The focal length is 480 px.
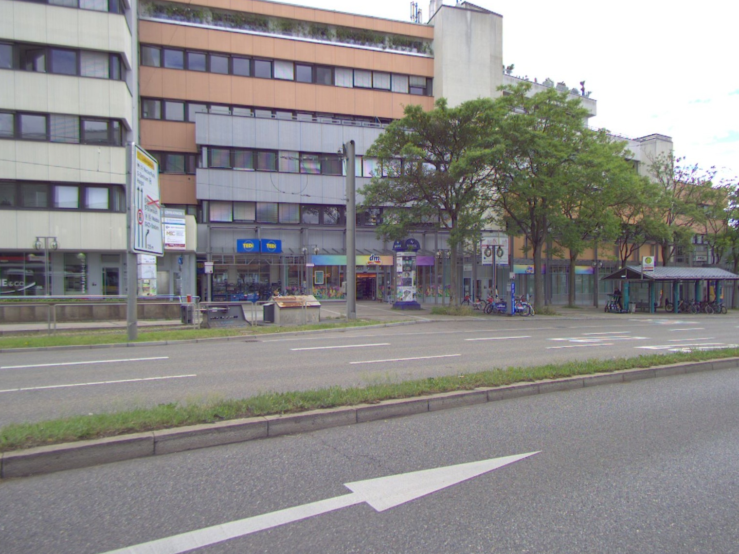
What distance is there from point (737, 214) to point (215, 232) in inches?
2099

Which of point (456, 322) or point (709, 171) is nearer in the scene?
point (456, 322)

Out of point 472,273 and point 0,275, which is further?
point 472,273

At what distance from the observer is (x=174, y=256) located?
2605cm

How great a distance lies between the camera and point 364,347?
12.2 metres

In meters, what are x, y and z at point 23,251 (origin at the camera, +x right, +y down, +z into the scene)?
(-21.30, -1.49, 28.86)

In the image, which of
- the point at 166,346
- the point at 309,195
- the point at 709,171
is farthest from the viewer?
the point at 709,171

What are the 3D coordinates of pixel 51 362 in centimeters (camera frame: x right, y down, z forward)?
(-647, 167, 953)

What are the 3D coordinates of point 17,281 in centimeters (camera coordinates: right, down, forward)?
(-2173, 26, 2895)

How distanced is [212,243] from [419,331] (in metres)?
21.7

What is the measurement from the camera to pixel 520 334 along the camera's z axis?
16461mm

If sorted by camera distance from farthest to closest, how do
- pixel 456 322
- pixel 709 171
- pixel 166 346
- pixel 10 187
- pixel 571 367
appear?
pixel 709 171 → pixel 10 187 → pixel 456 322 → pixel 166 346 → pixel 571 367

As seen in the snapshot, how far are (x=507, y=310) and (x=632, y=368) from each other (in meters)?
19.1

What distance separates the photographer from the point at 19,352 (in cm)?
1118

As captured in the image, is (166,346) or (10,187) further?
(10,187)

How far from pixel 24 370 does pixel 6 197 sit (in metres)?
26.7

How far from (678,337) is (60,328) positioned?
20.8 meters

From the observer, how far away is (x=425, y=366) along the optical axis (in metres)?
8.95

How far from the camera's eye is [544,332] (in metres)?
17.2

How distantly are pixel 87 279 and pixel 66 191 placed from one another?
17.6 feet

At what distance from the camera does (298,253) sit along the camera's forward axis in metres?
35.9

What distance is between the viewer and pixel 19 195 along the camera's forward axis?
27.2m

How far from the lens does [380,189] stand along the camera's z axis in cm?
2781
